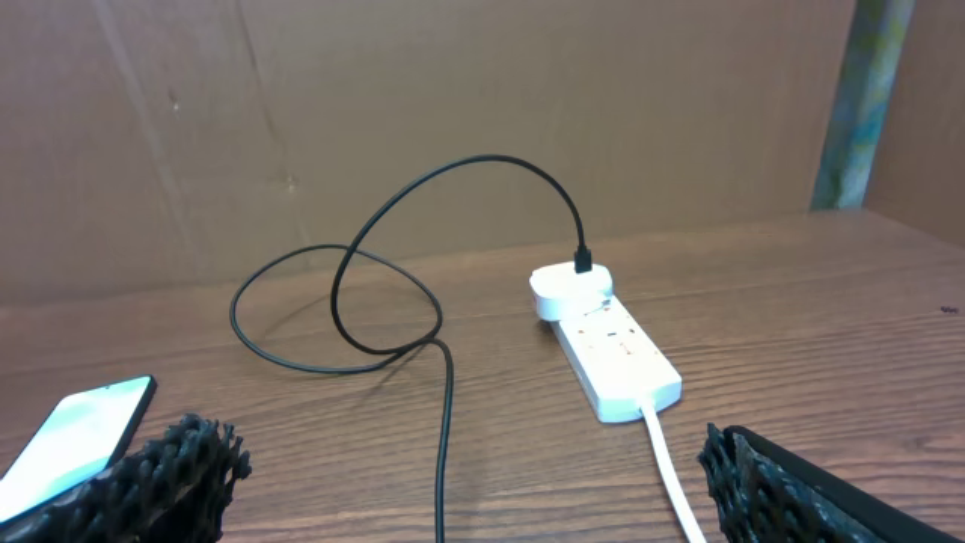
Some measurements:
Side offset from my fingertips to the phone at (79, 444)?
=> left by 30.4 centimeters
If the hand keeps moving straight where it points, how far until the fingertips are level with the phone at (79, 444)?
=> 20.5 centimeters
